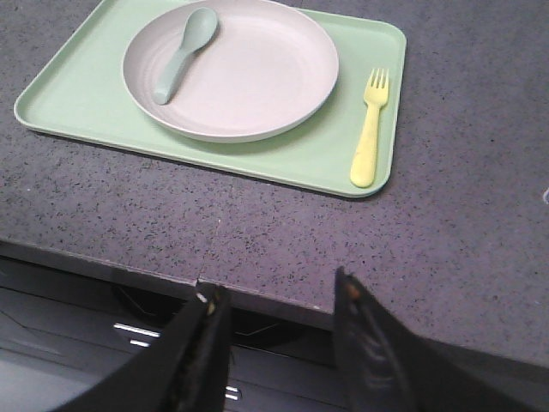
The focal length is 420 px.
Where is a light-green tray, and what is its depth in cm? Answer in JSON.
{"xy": [79, 100], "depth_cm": 44.8}
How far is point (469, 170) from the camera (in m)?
0.40
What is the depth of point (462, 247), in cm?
35.6
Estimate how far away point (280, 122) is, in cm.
43.4
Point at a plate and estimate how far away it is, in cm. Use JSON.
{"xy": [266, 72], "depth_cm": 47.7}
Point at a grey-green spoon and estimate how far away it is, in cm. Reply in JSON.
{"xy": [201, 25], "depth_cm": 49.7}
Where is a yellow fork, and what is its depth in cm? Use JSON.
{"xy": [376, 92], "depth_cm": 45.6}
